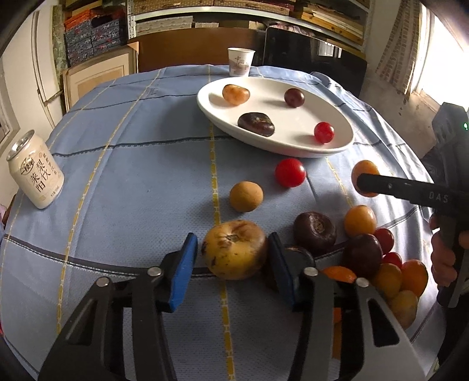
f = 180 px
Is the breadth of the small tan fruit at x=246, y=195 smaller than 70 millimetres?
Yep
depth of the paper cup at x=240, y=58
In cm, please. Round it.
37 centimetres
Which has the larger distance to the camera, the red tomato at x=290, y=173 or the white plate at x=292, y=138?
The white plate
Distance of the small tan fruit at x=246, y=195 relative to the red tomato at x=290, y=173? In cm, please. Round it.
5 centimetres
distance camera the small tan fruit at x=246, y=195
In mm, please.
151 millimetres
